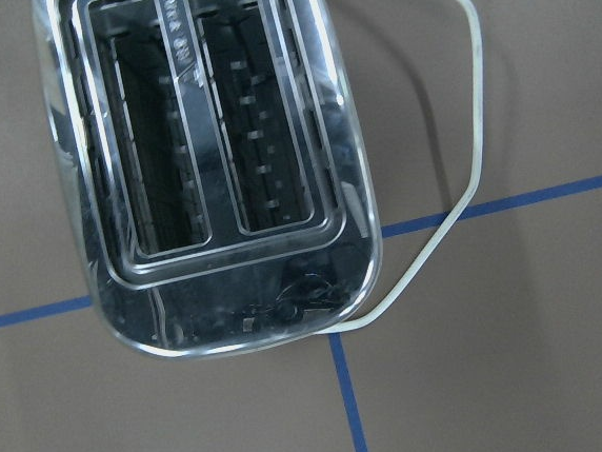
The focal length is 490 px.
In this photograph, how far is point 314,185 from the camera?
0.24 m

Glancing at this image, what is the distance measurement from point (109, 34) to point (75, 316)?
0.26m

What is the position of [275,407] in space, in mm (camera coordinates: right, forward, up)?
(-22, 414, -153)

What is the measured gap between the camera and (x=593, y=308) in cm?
40.6

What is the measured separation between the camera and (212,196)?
0.24 meters

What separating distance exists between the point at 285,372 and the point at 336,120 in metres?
0.25

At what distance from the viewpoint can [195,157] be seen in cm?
24.7

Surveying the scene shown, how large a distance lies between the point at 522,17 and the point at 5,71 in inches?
18.46

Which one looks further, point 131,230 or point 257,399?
point 257,399

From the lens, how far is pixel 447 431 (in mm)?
405

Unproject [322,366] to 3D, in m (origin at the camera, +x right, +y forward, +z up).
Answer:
(0.018, 0.414, -0.118)

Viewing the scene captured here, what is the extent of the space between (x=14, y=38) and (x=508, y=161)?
0.46 m

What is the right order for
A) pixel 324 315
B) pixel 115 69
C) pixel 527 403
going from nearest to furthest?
pixel 324 315 < pixel 115 69 < pixel 527 403

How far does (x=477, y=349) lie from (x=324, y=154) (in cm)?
25.3

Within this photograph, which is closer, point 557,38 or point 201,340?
point 201,340

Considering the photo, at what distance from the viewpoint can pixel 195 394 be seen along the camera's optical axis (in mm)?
418

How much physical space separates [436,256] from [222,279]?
0.768ft

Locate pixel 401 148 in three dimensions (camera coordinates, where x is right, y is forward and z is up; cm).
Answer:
(8.8, 42.4, 6.8)

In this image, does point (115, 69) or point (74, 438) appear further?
point (74, 438)

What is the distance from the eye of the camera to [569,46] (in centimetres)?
42.3

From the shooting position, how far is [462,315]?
41.2 cm

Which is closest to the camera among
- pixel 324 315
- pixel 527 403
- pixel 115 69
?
pixel 324 315

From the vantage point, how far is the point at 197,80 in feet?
0.82
